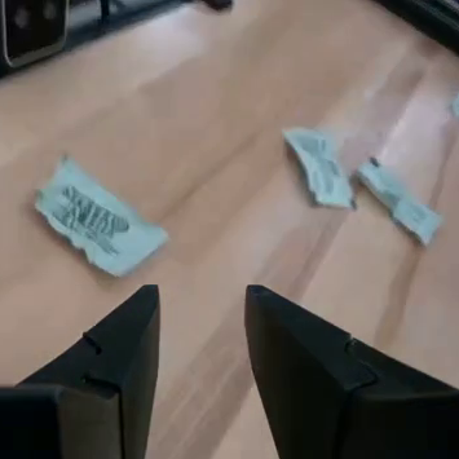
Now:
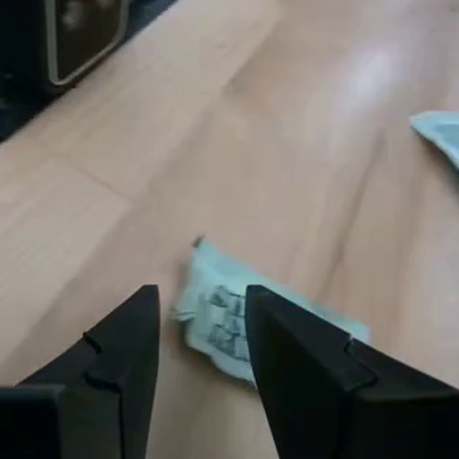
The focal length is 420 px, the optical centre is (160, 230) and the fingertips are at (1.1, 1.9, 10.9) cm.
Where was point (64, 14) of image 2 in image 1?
[14, 16]
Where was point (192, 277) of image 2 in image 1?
[55, 176]
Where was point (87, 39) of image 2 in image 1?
[32, 38]
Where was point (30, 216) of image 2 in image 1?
out of view
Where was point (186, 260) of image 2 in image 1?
[55, 165]
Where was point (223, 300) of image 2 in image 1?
[69, 194]
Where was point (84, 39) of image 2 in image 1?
[31, 39]
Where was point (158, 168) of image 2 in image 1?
[69, 126]
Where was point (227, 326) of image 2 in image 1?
[68, 209]
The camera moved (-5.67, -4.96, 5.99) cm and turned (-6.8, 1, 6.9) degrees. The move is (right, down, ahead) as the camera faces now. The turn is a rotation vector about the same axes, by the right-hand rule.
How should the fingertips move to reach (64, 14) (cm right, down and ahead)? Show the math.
Match in image 1: (14, 16)
Lens distortion: small
Without the rotation = (14, 16) rotated by (6.8, -1, -6.9) degrees = (-35, -31)
Disparity in x = -35 - 64 = -99 px
Pixels from centre = -35 - 160 = -195 px
Depth = (focal length * move right - pixels from centre * move ahead) / disparity = (420 * (-5.67) - (-195) * 5.99) / (-99) = (-2381.4 - (-1168.05)) / (-99) = -1213.35 / (-99) = 12.3 cm
Right of the camera = (x - centre x) * depth / focal length = (64 - 160) * 12.3 / 420 = -2.8 cm
Down from the camera = (y - centre y) * depth / focal length = (14 - 230) * 12.3 / 420 = -6.3 cm
Offset = (right, down, depth) - fingertips = (-2.8, -6.3, 12.3) - (1.1, 1.9, 10.9) = (-3.9, -8.2, 1.4) cm
Is that point where the fingertips would close? no
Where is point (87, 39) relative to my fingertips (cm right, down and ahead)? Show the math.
Match in image 1: (32, 38)
Lens distortion: small
Without the rotation = (32, 38) rotated by (6.8, -1, -6.9) degrees = (-11, -8)
Disparity in x = -11 - 87 = -98 px
Pixels from centre = -11 - 160 = -171 px
Depth = (focal length * move right - pixels from centre * move ahead) / disparity = (420 * (-5.67) - (-171) * 5.99) / (-98) = (-2381.4 - (-1024.29)) / (-98) = -1357.11 / (-98) = 13.8 cm
Right of the camera = (x - centre x) * depth / focal length = (87 - 160) * 13.8 / 420 = -2.4 cm
Down from the camera = (y - centre y) * depth / focal length = (39 - 230) * 13.8 / 420 = -6.3 cm
Offset = (right, down, depth) - fingertips = (-2.4, -6.3, 13.8) - (1.1, 1.9, 10.9) = (-3.5, -8.2, 2.9) cm
Is that point where the fingertips would close? no
